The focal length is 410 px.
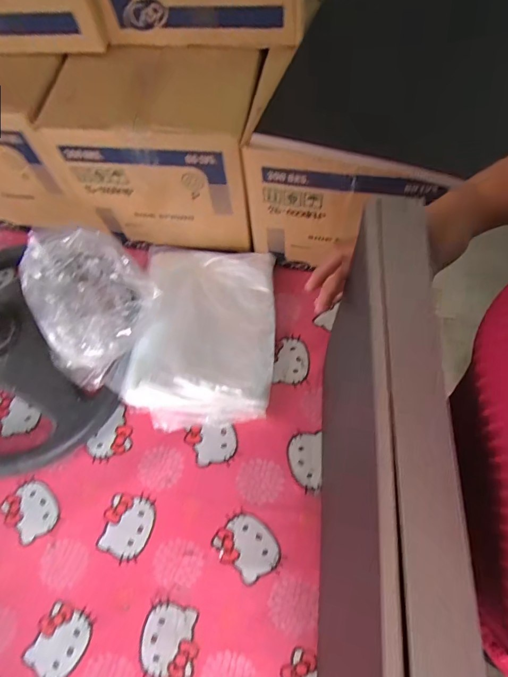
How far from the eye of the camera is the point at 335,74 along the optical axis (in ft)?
2.69

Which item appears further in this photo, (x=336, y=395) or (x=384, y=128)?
(x=384, y=128)

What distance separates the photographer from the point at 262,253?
701 millimetres

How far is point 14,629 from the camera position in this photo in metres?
0.53

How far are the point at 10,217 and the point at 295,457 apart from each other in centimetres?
66.3

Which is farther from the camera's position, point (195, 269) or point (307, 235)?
point (195, 269)

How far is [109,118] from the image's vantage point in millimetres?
537

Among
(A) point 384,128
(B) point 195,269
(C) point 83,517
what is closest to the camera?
(C) point 83,517

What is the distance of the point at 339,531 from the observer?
0.54 m

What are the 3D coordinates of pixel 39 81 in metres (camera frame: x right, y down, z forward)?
(-0.321, -0.384, 0.608)

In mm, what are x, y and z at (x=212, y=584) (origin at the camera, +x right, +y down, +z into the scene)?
(-55, 327, 540)

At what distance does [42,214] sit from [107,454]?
0.44m

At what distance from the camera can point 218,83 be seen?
613 mm

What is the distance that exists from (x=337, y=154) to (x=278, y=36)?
21.9 centimetres

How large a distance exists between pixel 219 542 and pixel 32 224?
2.097 feet

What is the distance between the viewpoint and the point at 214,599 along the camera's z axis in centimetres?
53.4

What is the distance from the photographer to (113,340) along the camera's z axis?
582mm

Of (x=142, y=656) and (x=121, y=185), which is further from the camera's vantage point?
(x=121, y=185)

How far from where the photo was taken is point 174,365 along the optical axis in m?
0.64

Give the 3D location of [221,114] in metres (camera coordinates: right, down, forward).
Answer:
(-0.051, -0.356, 0.647)

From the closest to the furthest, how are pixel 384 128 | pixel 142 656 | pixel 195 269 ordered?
pixel 142 656 < pixel 195 269 < pixel 384 128

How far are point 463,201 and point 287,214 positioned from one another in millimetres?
291

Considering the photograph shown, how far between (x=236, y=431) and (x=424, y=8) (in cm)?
75.9
